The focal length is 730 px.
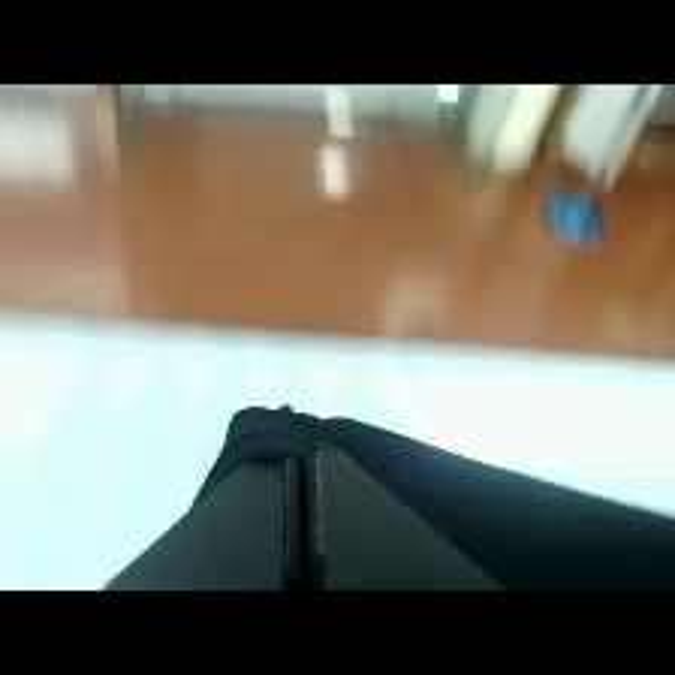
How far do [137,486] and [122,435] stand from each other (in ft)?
0.217

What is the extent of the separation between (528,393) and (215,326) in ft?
1.280

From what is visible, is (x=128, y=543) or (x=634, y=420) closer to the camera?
(x=128, y=543)

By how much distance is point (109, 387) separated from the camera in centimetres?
79.9

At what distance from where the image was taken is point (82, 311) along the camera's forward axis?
0.869 metres

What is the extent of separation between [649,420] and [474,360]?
0.725 ft

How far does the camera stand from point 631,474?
0.817 m

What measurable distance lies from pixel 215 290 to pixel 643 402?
55.3cm

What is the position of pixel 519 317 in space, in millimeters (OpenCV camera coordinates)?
(273, -42, 965)

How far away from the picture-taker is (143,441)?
0.754 m

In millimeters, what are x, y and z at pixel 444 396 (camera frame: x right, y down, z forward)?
(154, 56, 861)

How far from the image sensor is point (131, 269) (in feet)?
3.058

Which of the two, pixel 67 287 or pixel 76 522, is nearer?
pixel 76 522

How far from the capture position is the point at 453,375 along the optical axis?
88.2 cm

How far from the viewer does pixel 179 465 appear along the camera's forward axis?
740 millimetres

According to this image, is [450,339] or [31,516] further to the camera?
[450,339]

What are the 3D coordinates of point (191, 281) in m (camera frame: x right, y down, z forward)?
(-0.158, -0.087, 0.930)

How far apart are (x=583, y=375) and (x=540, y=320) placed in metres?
0.096

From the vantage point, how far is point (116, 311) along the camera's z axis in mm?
877

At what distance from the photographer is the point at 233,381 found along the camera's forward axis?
2.713ft

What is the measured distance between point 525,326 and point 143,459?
522 mm
